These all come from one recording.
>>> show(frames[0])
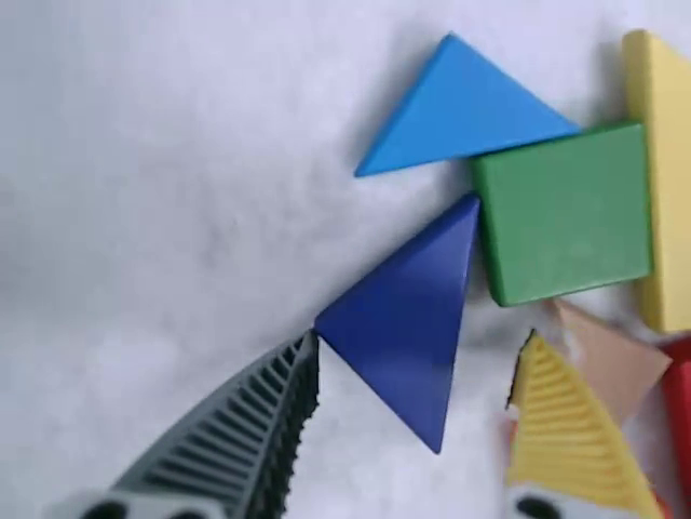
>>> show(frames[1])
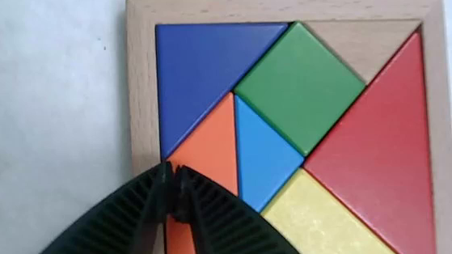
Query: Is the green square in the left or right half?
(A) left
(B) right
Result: B
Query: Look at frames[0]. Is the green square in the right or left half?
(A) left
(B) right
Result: B
